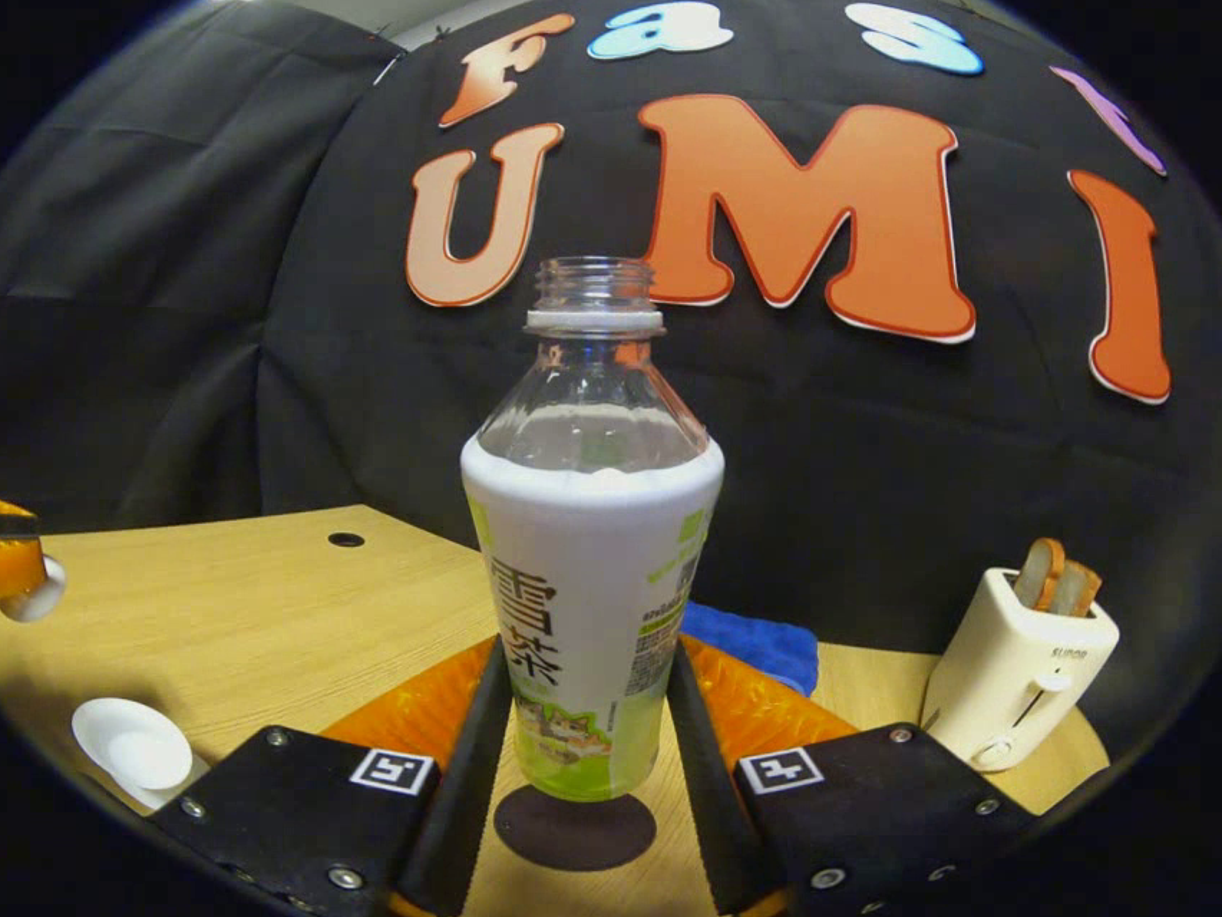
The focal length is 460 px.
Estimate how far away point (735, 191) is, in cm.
38.0
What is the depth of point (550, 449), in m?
0.08
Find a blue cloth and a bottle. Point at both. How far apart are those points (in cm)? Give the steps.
Blue cloth: pixel (775, 646), depth: about 36.4 cm
Bottle: pixel (590, 459), depth: about 7.6 cm
Gap in the image plane: about 26.9 cm
Depth gap = 36.4 - 7.6 = 28.8 cm
Distance = sqrt(gap in the image plane^2 + depth gap^2) = sqrt(26.9^2 + 28.8^2) = 39.4 cm
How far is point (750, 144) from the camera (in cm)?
36.2
